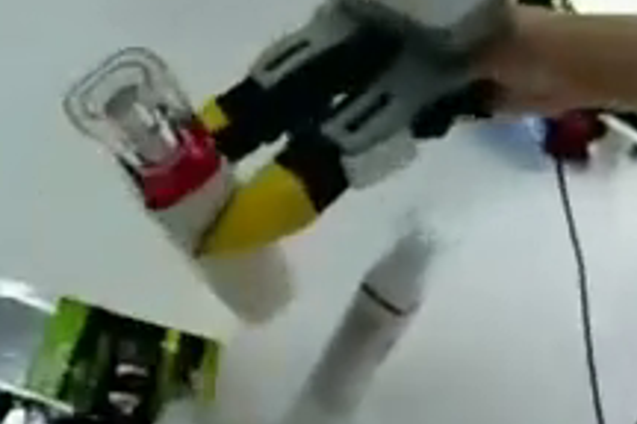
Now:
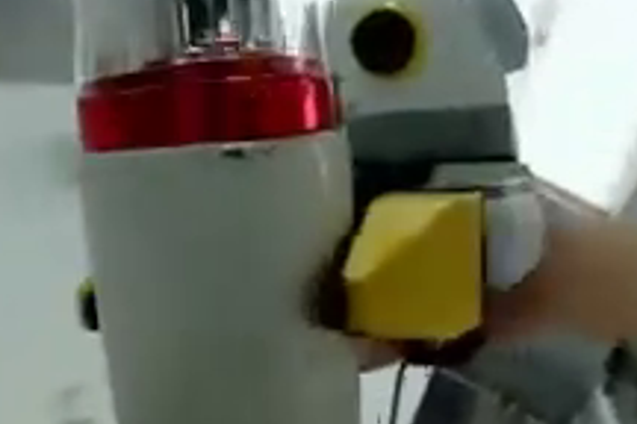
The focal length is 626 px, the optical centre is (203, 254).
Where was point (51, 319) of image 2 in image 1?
hidden
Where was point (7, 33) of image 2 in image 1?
out of view
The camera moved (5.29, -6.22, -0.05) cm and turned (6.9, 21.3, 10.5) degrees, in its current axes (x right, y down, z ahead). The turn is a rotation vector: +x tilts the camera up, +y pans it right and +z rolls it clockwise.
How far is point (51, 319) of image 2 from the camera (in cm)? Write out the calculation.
Same point in image 1: hidden, so can't triangulate
Estimated depth ≈ 59.4 cm
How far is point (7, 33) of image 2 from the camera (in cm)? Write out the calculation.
Same point in image 1: out of view, so can't triangulate
Estimated depth ≈ 278.8 cm
